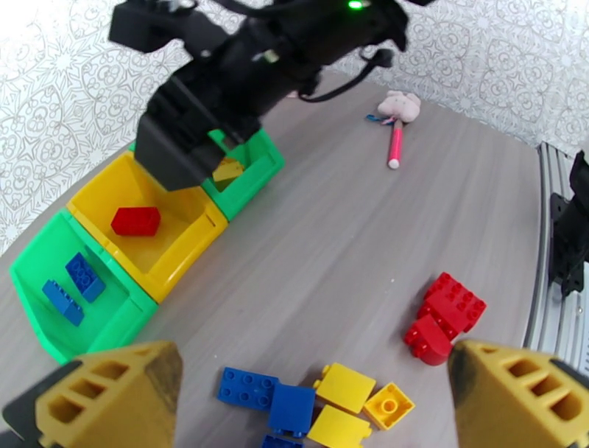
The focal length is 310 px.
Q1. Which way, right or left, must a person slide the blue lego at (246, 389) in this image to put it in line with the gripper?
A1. right

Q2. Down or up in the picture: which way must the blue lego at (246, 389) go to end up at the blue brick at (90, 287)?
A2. up

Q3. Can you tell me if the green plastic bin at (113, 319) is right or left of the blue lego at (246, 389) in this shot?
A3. left

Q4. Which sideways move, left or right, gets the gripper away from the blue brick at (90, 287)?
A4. right

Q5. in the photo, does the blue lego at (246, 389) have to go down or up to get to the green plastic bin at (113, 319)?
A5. up

